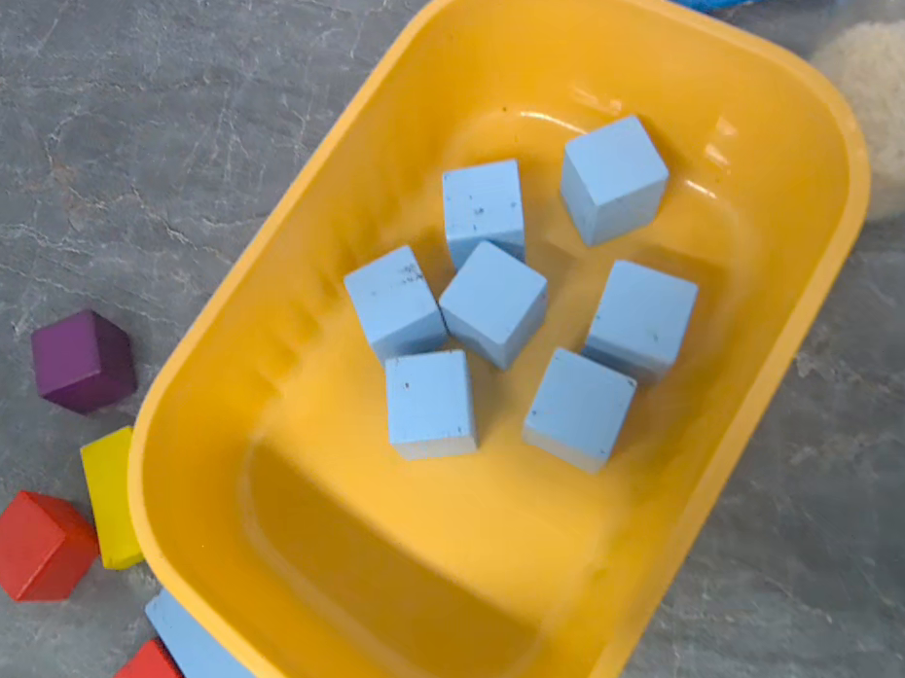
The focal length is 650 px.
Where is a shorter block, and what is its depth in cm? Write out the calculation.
Pixel: (388, 288)
Edge pixels: (361, 324), (430, 292)
Apparent size = sqrt((430 - 361)**2 + (324 - 292)**2) = 76 px
Real size ~ 2.9 cm
Depth = focal length * real size / apparent size = 650 * 2.9 / 76 = 24.8 cm
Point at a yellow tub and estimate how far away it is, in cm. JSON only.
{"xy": [459, 584], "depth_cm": 24.4}
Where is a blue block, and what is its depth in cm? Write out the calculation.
Pixel: (583, 397)
Edge pixels: (559, 456), (599, 364)
Apparent size = sqrt((599 - 559)**2 + (456 - 364)**2) = 100 px
Real size ~ 3.3 cm
Depth = focal length * real size / apparent size = 650 * 3.3 / 100 = 21.4 cm
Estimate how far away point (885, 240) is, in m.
0.255
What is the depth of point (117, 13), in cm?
36.6
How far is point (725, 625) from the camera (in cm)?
22.8
